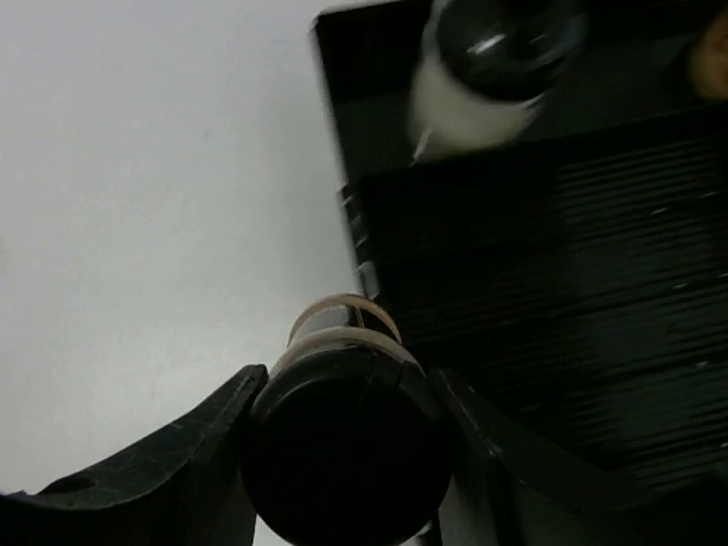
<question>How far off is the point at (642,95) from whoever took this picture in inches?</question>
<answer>13.5 inches</answer>
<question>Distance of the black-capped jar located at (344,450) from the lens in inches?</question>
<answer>4.2 inches</answer>
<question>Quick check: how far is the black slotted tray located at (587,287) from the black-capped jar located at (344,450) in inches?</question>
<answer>9.7 inches</answer>
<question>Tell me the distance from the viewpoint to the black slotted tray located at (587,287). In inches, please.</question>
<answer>12.4 inches</answer>
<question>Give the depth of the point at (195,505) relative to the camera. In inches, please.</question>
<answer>3.1 inches</answer>
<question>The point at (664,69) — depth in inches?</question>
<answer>13.7 inches</answer>
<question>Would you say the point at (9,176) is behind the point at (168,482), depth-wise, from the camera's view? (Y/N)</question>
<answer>Y</answer>
